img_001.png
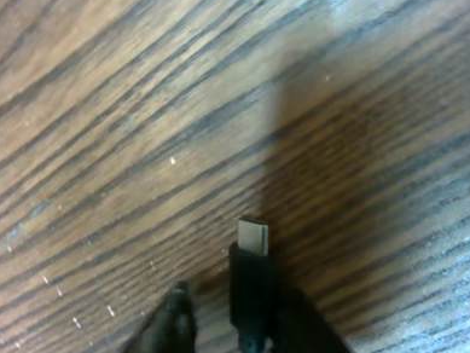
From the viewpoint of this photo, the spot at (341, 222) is ninety-one millimetres away.
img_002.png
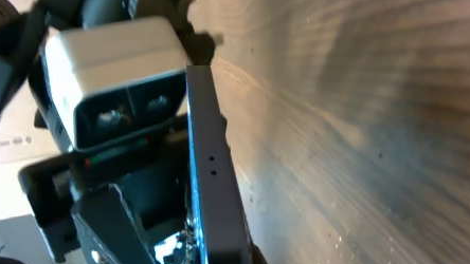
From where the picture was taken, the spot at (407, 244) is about one hundred forty-nine millimetres away.
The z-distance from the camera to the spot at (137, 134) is one hundred fifty-seven millimetres.
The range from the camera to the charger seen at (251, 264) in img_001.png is ninety-five millimetres.
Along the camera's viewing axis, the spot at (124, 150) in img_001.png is one hundred millimetres out.
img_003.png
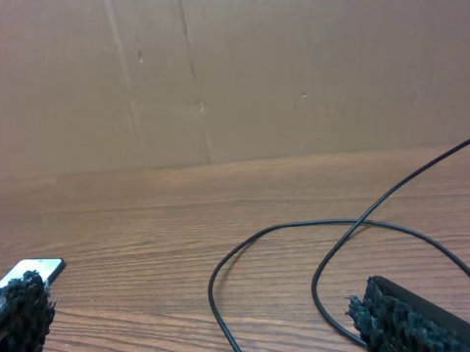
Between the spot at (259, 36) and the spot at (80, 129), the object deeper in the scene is the spot at (80, 129).
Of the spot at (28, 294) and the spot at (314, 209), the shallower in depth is the spot at (28, 294).
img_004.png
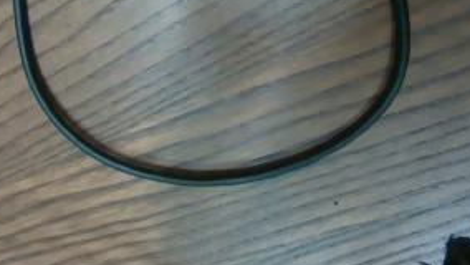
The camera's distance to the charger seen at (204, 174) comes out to two hundred twenty-seven millimetres.
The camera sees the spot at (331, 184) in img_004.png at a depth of two hundred twenty millimetres.
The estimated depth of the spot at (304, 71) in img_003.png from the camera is five hundred sixty millimetres.
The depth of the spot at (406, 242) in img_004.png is two hundred twenty-four millimetres.
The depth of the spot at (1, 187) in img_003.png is seven hundred twenty-two millimetres.
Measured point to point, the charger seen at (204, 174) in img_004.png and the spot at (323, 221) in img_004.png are fifty-one millimetres apart.
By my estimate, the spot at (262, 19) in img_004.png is two hundred millimetres from the camera.
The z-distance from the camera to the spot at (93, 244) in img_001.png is one hundred nine millimetres.
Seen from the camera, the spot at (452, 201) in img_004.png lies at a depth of two hundred fifteen millimetres.
